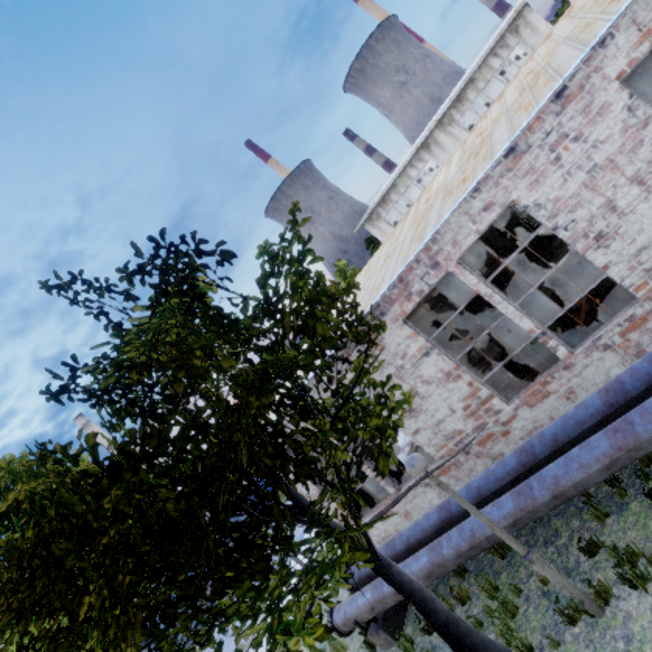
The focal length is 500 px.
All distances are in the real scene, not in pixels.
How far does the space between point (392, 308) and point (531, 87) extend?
562 centimetres

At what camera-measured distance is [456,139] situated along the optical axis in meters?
29.6

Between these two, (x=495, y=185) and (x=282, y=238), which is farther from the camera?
(x=495, y=185)

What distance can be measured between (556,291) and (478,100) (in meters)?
32.4

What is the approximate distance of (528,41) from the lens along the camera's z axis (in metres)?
25.7

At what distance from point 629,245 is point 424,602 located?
705 cm

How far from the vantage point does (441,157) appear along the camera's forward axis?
30477 mm

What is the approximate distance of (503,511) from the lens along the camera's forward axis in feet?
28.7

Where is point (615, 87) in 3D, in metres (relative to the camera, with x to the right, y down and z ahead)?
(4.86, -4.01, 7.77)

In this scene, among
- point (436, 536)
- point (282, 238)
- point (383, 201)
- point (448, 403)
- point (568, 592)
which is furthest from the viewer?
point (383, 201)

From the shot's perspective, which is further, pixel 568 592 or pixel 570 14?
pixel 570 14

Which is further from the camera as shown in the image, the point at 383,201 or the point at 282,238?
the point at 383,201

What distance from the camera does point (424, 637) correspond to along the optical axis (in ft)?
35.6

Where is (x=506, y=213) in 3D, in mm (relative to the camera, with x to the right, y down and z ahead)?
(7970, -5024, 21140)

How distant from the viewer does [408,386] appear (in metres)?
12.3

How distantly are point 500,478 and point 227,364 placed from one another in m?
5.59

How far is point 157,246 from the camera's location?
5.14m

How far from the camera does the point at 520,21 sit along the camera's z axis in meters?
25.4

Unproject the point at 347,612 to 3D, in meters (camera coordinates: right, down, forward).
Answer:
(0.53, 6.28, 11.80)

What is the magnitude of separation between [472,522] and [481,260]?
40.1 feet

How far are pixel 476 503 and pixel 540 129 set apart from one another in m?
7.24

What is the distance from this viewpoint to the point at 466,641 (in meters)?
7.82

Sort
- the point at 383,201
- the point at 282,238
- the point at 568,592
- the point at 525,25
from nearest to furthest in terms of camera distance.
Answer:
the point at 282,238 < the point at 568,592 < the point at 525,25 < the point at 383,201
